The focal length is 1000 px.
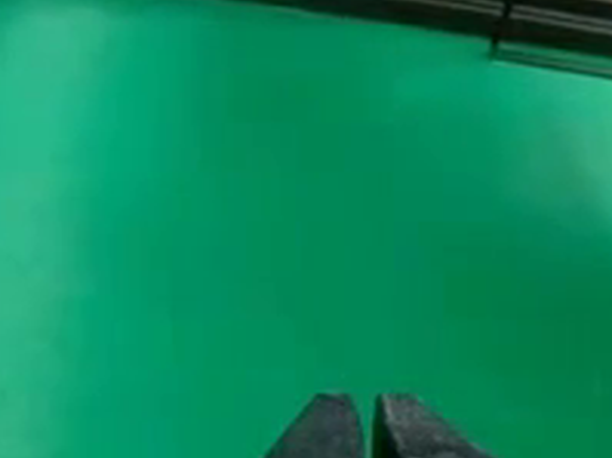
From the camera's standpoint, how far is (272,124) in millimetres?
559

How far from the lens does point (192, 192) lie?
1.617ft

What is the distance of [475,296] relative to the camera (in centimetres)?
47.5

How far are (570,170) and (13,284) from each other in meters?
0.329

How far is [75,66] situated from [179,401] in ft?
0.823

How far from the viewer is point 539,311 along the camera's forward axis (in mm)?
476

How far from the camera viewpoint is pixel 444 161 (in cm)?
56.4

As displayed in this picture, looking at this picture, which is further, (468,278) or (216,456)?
(468,278)

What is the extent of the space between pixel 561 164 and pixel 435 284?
0.159 meters

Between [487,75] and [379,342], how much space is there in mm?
286

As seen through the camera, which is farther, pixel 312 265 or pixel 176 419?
pixel 312 265

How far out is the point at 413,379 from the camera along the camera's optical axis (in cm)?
42.0

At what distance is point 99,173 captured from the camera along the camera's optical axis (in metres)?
0.489

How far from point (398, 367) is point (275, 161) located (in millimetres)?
150

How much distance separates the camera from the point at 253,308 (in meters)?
0.435

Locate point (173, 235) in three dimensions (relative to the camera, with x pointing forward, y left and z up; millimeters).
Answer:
(464, 61, -3)

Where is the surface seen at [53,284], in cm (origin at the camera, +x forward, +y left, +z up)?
(42.1, 10.6, -2.3)

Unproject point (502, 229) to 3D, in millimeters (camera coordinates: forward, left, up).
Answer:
(526, -102, 0)

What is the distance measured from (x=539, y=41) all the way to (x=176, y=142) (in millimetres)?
308

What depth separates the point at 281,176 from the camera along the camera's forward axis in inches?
20.43
